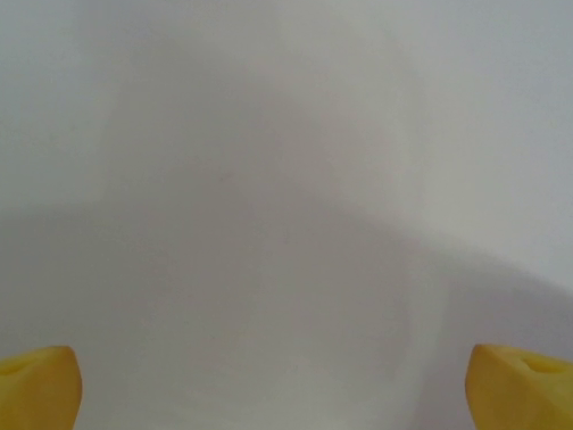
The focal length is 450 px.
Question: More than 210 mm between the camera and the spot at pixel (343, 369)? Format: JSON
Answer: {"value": false}

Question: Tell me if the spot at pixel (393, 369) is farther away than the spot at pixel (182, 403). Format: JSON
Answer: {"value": true}

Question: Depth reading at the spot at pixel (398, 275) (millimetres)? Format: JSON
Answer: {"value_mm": 179}

